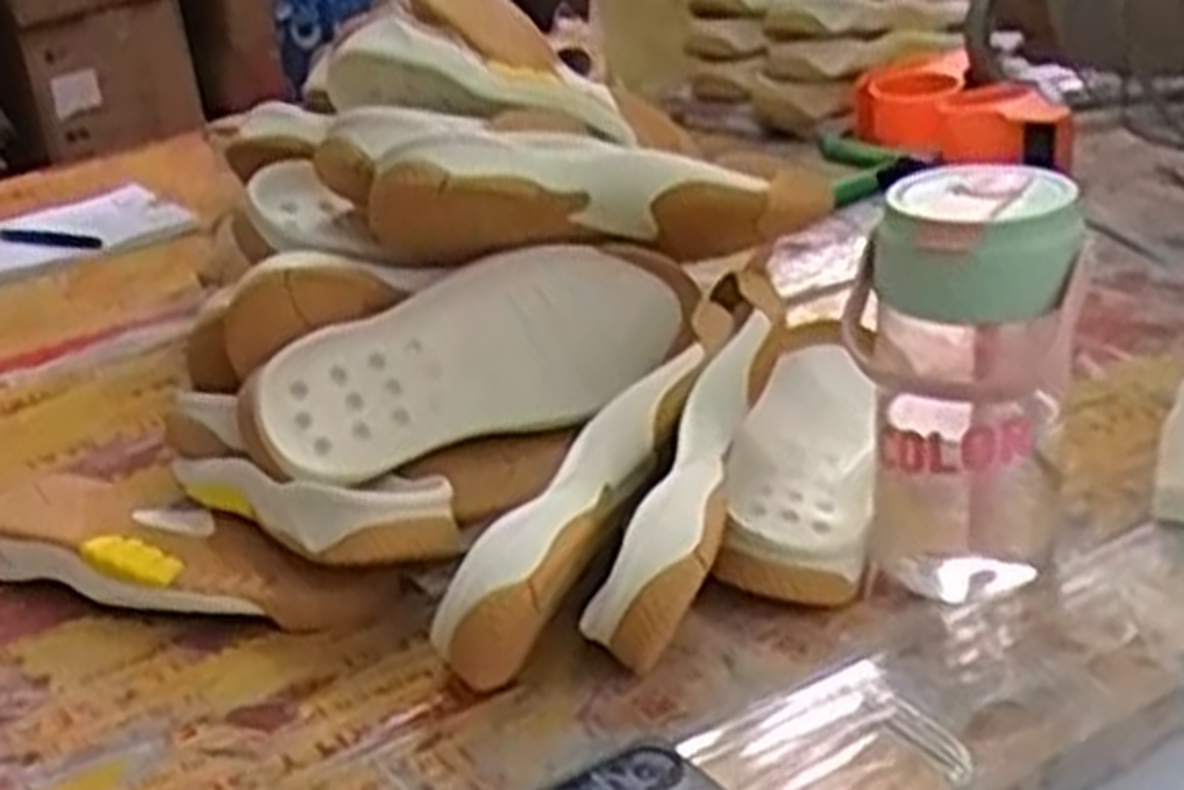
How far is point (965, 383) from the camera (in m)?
0.651
